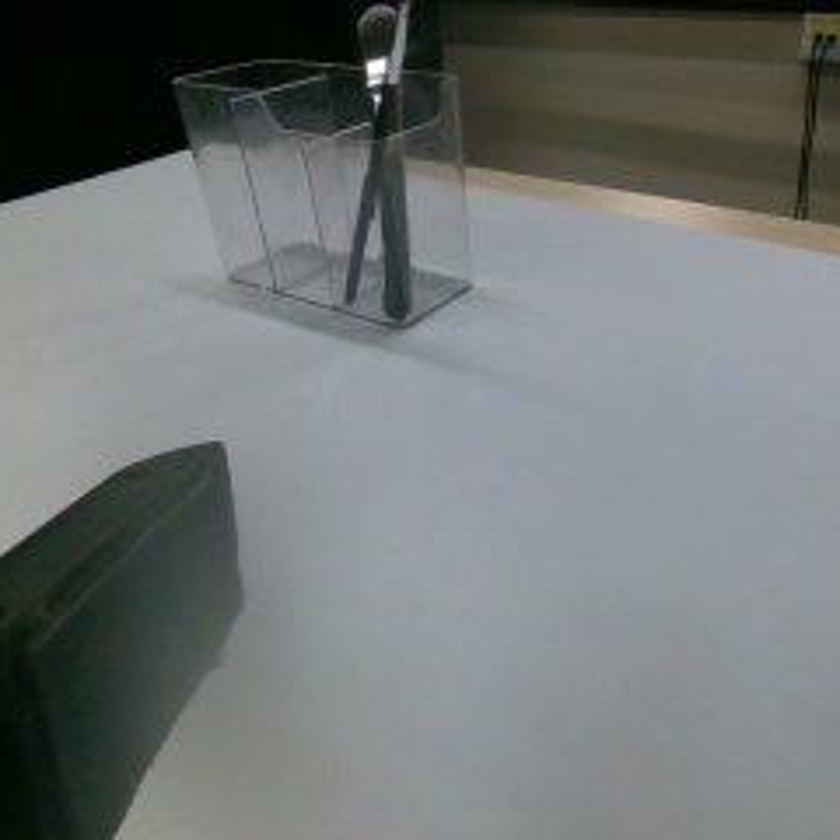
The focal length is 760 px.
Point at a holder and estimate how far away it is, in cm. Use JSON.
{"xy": [302, 166], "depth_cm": 32.7}
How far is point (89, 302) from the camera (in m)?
0.388
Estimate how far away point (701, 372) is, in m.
0.310
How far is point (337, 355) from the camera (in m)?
0.333
